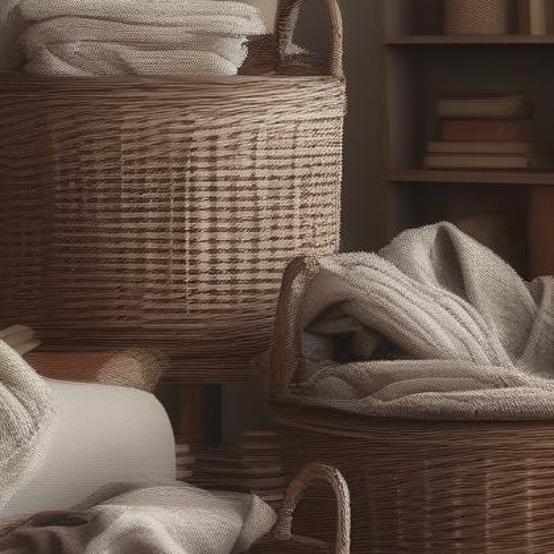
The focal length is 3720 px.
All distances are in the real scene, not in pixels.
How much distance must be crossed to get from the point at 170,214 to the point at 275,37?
73cm

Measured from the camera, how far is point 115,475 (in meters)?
4.83

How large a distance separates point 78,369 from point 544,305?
28.2 inches

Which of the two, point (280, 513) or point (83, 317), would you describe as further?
point (83, 317)

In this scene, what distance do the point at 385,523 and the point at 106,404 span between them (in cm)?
40

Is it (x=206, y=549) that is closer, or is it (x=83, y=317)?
(x=206, y=549)

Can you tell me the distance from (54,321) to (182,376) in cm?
21

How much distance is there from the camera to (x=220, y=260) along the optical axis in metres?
5.48

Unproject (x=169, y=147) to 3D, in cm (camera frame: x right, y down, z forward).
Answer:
(-16, -19, 538)

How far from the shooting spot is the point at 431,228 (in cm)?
544

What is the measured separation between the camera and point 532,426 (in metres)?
4.70

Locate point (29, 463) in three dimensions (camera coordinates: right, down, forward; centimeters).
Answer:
(-29, 22, 438)

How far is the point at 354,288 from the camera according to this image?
5034 millimetres

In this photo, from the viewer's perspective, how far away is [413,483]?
4768mm

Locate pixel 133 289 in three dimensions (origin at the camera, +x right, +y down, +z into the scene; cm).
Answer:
(-21, 2, 543)

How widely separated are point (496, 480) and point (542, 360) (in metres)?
0.55

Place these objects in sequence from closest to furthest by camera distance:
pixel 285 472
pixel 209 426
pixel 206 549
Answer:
pixel 206 549 → pixel 285 472 → pixel 209 426

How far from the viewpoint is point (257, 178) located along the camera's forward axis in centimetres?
550

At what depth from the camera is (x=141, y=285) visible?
543 cm

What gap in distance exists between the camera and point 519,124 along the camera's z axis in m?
7.54

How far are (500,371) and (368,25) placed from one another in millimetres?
3398

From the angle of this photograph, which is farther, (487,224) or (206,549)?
(487,224)

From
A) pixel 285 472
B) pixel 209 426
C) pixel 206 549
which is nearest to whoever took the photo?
pixel 206 549
